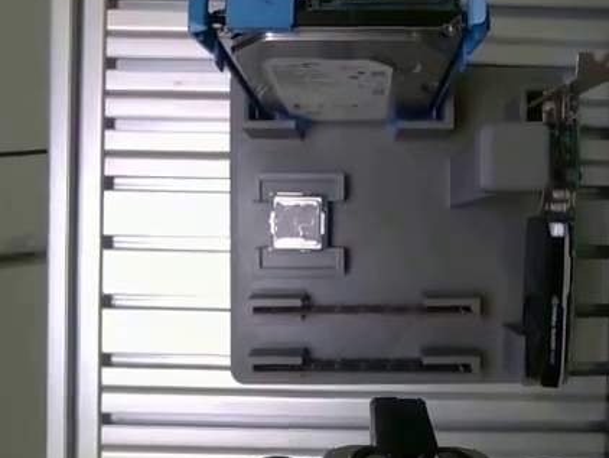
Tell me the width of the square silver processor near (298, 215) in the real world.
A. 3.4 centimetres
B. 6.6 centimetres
A.
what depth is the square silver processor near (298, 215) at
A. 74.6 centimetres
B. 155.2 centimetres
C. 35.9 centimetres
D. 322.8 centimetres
C.
